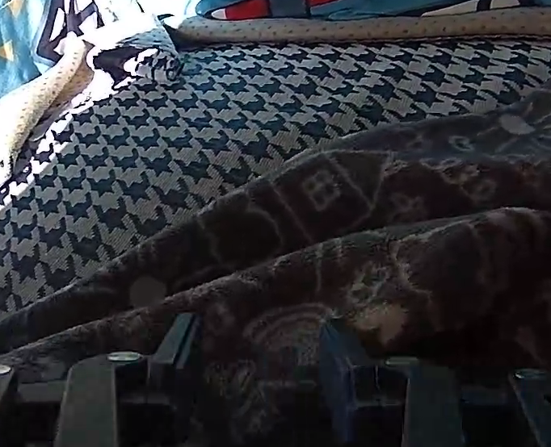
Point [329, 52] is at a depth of 38.6 centimetres.
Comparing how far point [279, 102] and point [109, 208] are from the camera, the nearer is point [109, 208].
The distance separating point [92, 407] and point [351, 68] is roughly 32.0 centimetres.
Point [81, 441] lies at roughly 6.9 centimetres from the camera.
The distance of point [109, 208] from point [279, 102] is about 11.9 centimetres.
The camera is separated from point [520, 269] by 17.6 centimetres.
